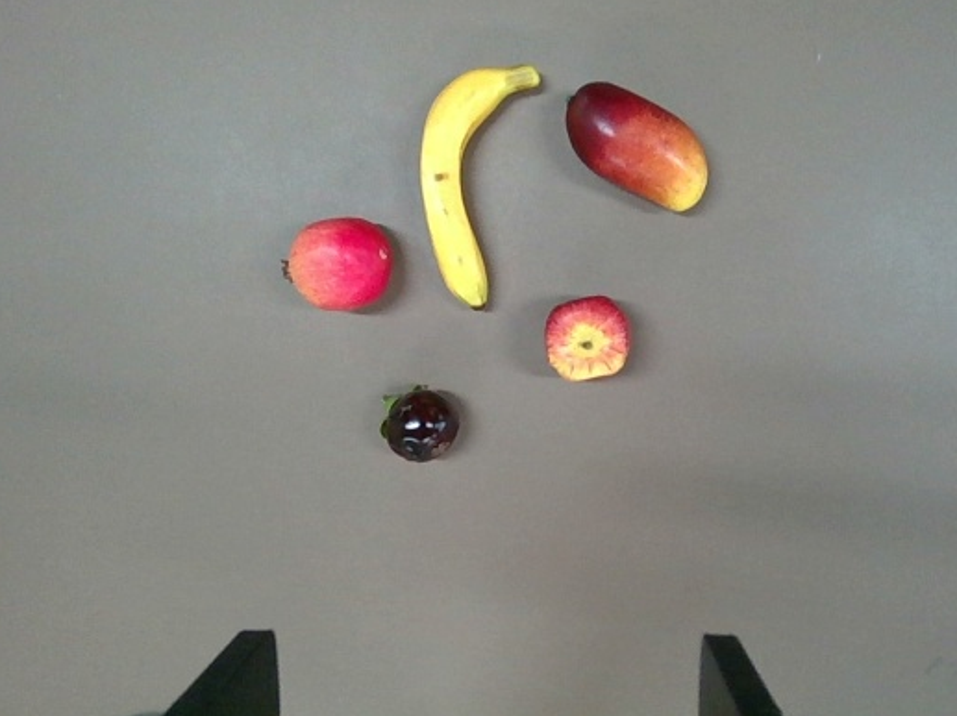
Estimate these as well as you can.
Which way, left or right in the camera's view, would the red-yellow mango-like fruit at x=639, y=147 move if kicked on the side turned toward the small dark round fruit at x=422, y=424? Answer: Right.
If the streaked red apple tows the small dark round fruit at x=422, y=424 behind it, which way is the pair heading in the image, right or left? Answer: Right.
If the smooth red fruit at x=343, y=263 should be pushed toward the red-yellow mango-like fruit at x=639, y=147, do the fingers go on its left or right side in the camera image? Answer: Left.
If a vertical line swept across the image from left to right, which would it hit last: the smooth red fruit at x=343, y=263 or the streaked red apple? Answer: The streaked red apple.
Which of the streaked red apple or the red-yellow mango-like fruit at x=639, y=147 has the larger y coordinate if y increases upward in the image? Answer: The red-yellow mango-like fruit.
